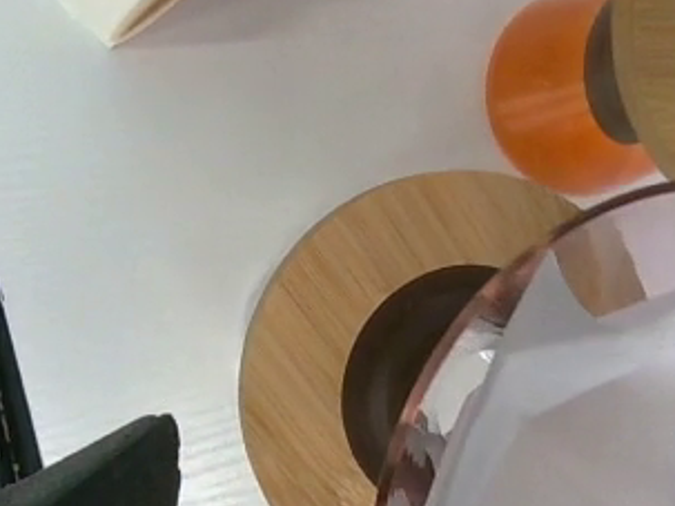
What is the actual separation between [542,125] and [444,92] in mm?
50

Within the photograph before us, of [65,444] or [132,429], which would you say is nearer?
[132,429]

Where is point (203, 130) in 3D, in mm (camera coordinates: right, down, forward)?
(-52, -48, 358)

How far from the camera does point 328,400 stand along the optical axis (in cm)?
22.4

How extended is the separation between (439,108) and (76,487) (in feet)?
0.968

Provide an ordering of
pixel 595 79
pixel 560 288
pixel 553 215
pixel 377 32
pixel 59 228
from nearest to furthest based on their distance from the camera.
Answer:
pixel 560 288 → pixel 553 215 → pixel 595 79 → pixel 59 228 → pixel 377 32

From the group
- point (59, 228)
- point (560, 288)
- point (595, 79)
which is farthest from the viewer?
point (59, 228)

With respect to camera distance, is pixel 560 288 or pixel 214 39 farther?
pixel 214 39

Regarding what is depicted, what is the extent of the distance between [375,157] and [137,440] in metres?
0.256

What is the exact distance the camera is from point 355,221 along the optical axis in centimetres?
22.7

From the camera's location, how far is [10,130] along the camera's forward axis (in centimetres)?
34.3

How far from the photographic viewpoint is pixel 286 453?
22.3 cm

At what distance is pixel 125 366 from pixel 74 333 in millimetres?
23

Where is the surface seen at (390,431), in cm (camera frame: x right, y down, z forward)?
(1.4, 4.7, 22.8)

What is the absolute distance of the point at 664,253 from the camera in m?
0.136

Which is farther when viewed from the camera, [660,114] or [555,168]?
[555,168]

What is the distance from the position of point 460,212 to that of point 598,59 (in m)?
0.090

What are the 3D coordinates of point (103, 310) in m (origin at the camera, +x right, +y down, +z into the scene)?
(-0.091, 0.023, 0.351)

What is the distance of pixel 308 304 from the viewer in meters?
0.224

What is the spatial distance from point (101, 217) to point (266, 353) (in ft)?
0.497

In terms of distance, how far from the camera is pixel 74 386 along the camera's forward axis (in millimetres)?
350

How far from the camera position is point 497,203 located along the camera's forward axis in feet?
0.771

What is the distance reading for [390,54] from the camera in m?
0.374
